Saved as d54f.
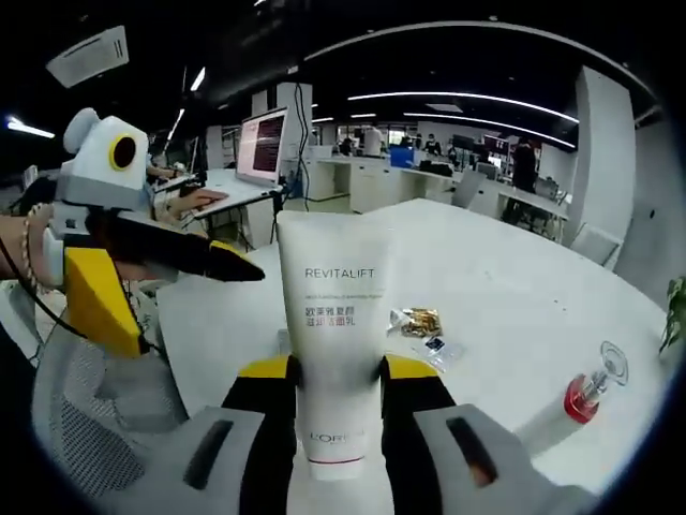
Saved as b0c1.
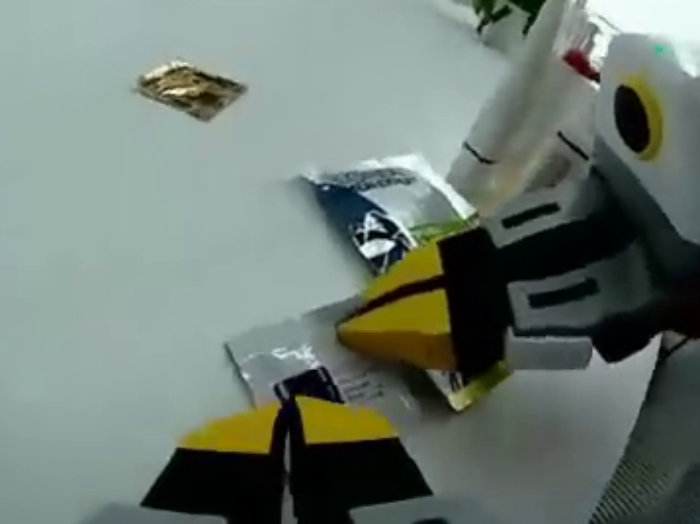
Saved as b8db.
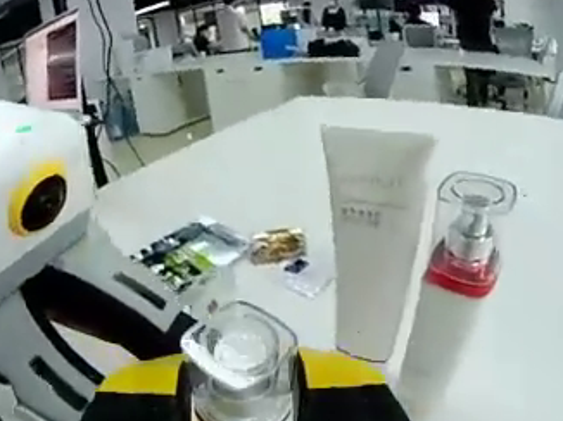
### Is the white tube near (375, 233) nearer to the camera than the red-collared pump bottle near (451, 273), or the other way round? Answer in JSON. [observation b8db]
{"estimate": "red-collared pump bottle"}

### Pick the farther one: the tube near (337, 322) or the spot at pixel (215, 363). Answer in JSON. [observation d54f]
{"estimate": "spot at pixel (215, 363)"}

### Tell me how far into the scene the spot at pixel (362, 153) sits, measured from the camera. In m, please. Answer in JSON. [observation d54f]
{"estimate_m": 4.32}

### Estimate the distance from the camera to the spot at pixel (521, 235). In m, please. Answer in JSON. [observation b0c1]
{"estimate_m": 0.16}

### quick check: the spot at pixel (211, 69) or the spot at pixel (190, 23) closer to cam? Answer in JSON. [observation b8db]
{"estimate": "spot at pixel (211, 69)"}

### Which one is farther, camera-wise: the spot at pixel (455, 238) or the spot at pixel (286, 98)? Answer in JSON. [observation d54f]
{"estimate": "spot at pixel (286, 98)"}

